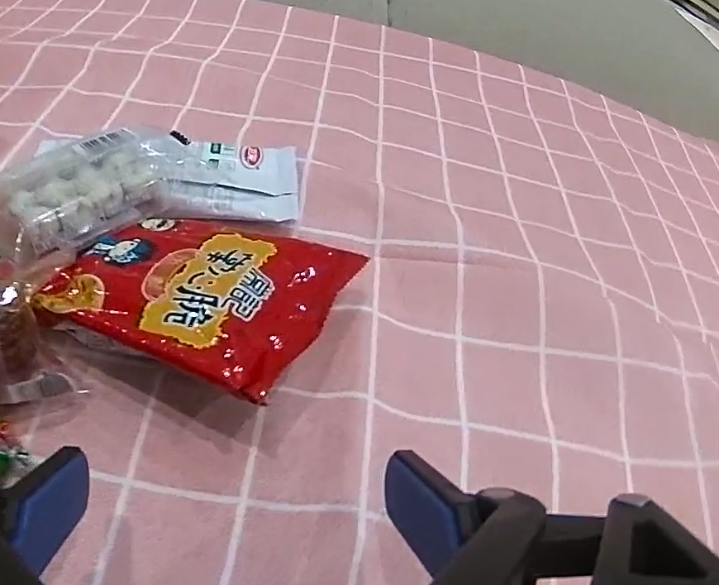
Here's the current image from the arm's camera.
> Note to self: check how much farther the surface at (490, 76) is from the camera than the surface at (306, 519). (Unit: m) No need to be exact.
0.27 m
> Kindly provide the distance between the surface at (457, 386) and the surface at (73, 19). (Unit: m) No need to be exact.
0.39 m
> Which one is closer up, the surface at (73, 19) or the surface at (559, 435)?
the surface at (559, 435)
> What's the camera depth reading for the surface at (671, 184) (m)? No need to be exact.
0.42 m
